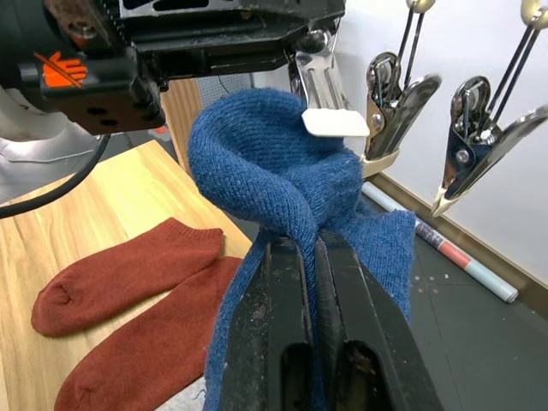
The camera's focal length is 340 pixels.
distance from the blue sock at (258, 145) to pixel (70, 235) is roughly 14.4 inches
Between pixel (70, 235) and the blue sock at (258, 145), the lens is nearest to the blue sock at (258, 145).
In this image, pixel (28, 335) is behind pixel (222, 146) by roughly 8.1 inches.
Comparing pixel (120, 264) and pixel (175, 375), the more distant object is pixel (120, 264).
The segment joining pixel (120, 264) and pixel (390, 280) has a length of 12.5 inches.
